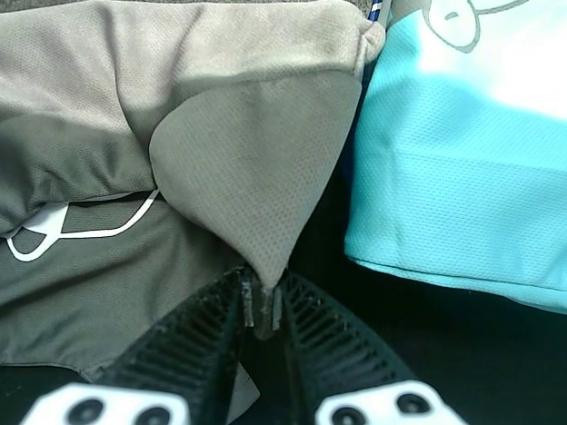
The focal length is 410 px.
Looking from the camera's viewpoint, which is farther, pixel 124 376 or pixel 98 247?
pixel 98 247

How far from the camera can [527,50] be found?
16.7 cm

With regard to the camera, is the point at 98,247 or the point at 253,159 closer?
the point at 253,159

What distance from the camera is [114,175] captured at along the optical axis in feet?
0.653

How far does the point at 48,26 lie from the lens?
18.8 cm

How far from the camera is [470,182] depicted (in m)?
0.154

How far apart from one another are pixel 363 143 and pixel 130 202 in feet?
0.398

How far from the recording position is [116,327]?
20.7cm

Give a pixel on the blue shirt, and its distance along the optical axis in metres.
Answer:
[454,170], 0.155 metres

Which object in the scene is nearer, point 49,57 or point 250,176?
point 250,176

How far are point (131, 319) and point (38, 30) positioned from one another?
14.4cm

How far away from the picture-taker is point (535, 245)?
0.155m

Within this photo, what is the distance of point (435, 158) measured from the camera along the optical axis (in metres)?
0.155

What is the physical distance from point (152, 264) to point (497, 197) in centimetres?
15.9

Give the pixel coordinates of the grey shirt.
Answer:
[255, 170]

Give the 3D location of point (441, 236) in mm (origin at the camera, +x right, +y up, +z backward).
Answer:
(58, -9, -153)

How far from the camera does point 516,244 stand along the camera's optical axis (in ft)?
0.507

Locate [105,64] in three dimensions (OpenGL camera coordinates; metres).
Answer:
(-0.084, 0.070, -0.194)

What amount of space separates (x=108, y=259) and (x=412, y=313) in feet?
0.569
